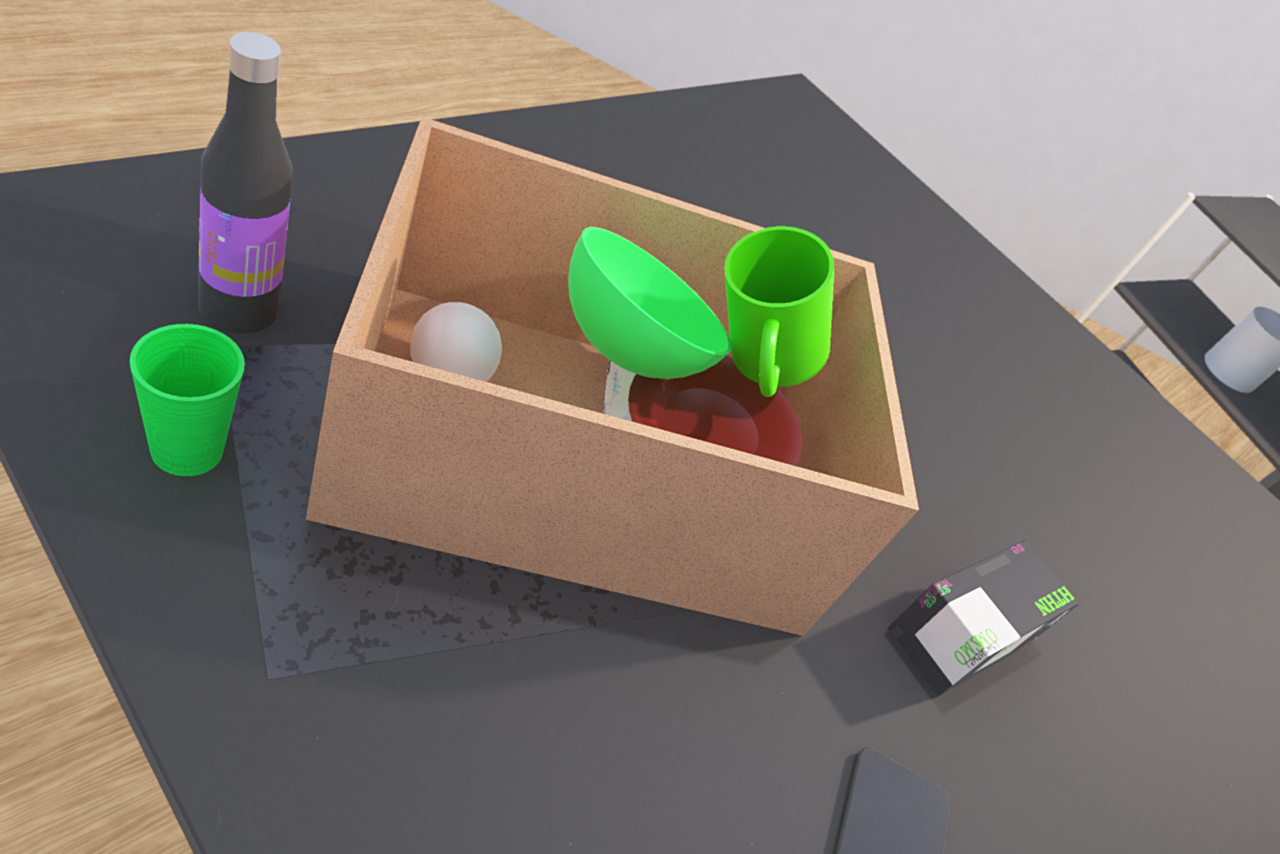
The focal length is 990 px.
1. Depth estimate for the mug @ <785, 326>, please.
approx. 69.1 cm
2. Please report the distance between the lens and the ball @ <457, 341>.
approx. 75.4 cm
3. Checking: how far is the point at <1261, 172> from my camera right now?
approx. 269.9 cm
4. How far away does the bowl @ <628, 322> sit from the point where this was shot?
approx. 67.9 cm
5. Tell which is farther away: the point at <465, 362> or the point at <129, 765>.
the point at <129, 765>
6. Let me check the distance from the mug @ <785, 326> to the ball @ <457, 341>.
approx. 24.8 cm
